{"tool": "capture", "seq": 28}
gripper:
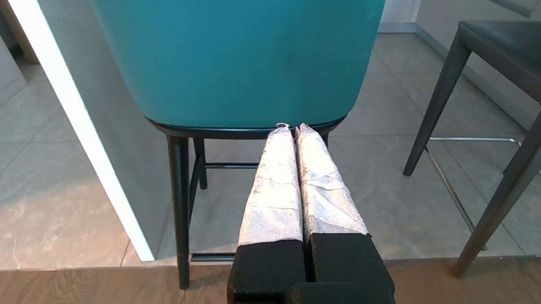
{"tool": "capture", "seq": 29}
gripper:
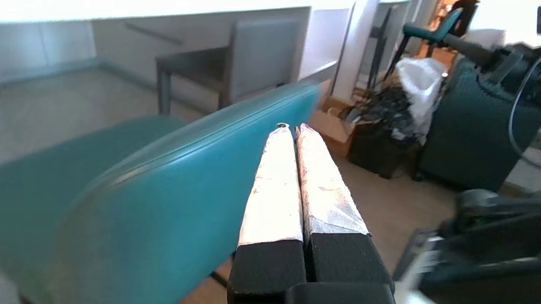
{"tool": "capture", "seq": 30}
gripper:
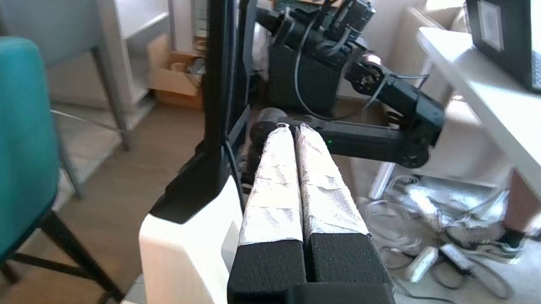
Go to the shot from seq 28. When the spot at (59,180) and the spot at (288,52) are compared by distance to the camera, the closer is the spot at (288,52).
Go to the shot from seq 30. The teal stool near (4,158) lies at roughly 366mm from the camera.
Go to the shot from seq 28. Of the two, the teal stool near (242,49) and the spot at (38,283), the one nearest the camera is the teal stool near (242,49).
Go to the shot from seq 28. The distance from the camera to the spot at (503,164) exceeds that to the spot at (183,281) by 409mm.
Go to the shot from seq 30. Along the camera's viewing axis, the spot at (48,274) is 985mm out.
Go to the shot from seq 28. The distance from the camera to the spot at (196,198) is 1078mm.
